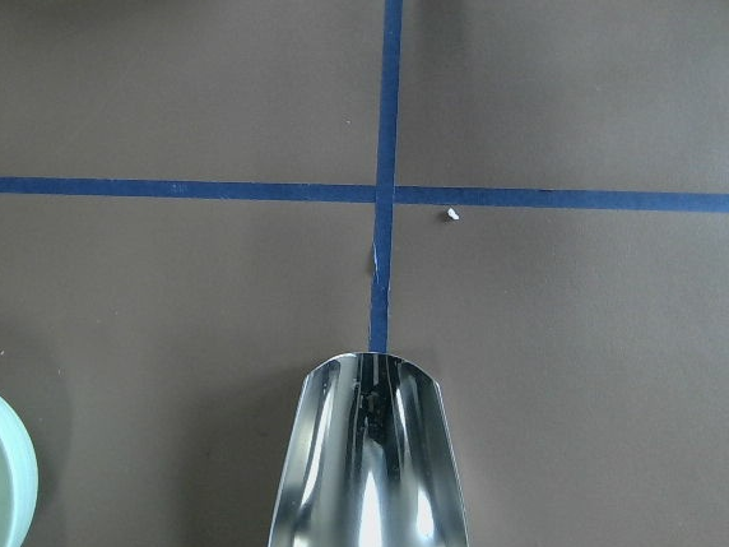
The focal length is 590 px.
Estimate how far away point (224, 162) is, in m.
0.35
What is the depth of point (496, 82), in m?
0.33
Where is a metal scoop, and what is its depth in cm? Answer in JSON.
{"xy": [371, 480], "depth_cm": 30.2}
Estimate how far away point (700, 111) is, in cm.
32.1
